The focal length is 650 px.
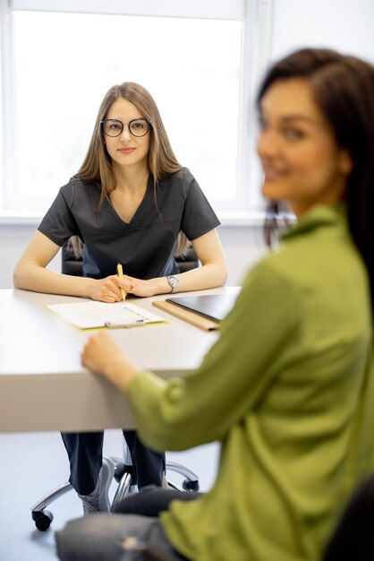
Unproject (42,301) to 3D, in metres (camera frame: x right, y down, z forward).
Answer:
(-0.37, 0.05, 1.65)

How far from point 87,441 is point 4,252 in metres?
1.86

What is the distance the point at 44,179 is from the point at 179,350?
2.62m

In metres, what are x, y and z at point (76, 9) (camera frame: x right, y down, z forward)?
(-0.57, -1.39, 3.34)

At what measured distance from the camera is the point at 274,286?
701 millimetres

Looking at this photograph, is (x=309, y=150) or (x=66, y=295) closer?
(x=309, y=150)

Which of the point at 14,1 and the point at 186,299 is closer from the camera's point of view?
the point at 186,299

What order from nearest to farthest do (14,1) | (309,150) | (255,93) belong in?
(309,150) < (255,93) < (14,1)

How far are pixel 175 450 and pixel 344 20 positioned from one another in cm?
327

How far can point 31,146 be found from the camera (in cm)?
354

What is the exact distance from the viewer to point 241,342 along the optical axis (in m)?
0.73

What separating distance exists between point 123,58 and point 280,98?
9.34 ft

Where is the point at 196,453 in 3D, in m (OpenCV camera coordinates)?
(0.04, 0.65, 2.44)

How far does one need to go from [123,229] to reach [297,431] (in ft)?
4.46

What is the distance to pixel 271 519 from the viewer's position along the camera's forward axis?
0.74 m

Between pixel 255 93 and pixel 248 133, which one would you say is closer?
pixel 255 93

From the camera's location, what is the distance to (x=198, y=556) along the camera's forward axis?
0.77 m

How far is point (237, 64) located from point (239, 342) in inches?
122

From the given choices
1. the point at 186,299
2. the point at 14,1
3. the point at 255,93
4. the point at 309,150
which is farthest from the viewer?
the point at 14,1

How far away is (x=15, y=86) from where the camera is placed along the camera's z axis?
3457 mm

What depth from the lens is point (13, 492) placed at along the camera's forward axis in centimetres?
211

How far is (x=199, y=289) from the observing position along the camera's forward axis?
1.85m

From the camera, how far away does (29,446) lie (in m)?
2.47
